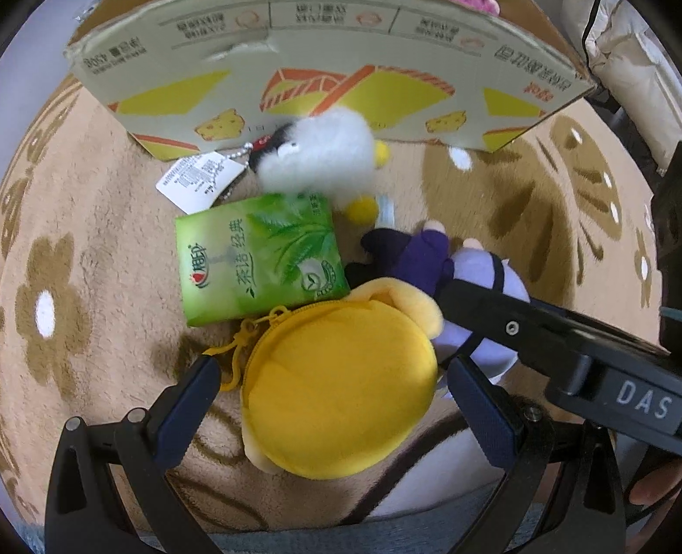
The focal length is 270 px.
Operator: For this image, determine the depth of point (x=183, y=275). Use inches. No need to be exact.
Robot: 4 in
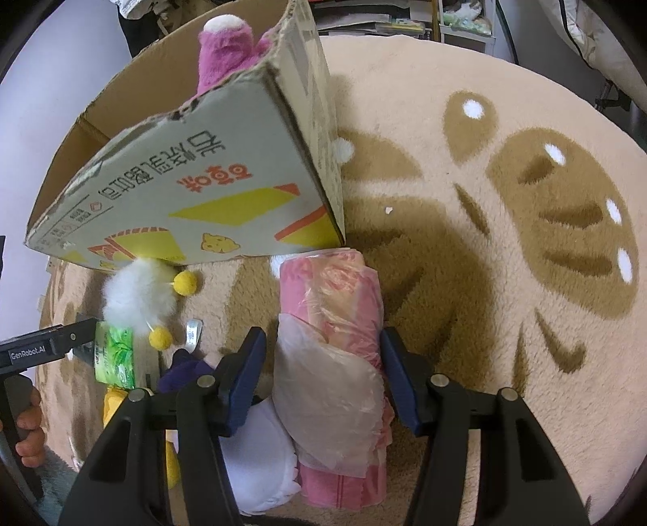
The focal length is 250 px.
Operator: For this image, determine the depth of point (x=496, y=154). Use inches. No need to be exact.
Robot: 5 in
